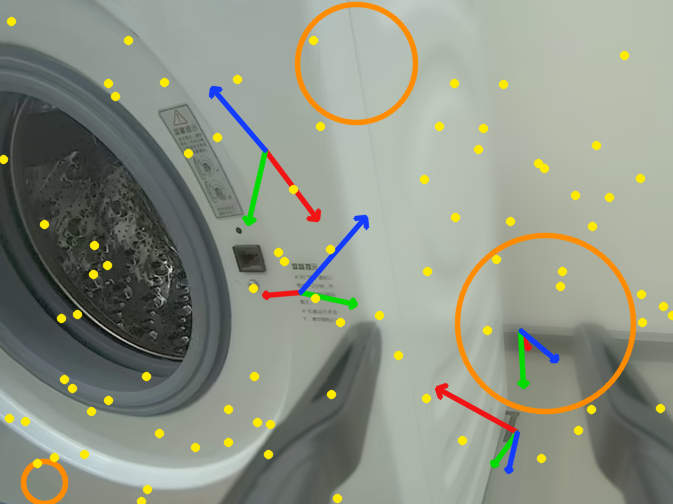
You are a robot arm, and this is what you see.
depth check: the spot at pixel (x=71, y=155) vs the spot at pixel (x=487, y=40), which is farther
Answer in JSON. {"estimate": "spot at pixel (x=487, y=40)"}
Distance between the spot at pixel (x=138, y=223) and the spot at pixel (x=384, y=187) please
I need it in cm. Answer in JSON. {"estimate_cm": 34.0}
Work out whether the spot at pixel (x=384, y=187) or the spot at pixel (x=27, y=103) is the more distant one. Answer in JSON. {"estimate": "spot at pixel (x=27, y=103)"}
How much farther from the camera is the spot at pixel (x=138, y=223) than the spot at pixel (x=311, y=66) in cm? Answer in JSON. {"estimate_cm": 30.7}
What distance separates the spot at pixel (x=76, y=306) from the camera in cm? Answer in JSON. {"estimate_cm": 62.3}
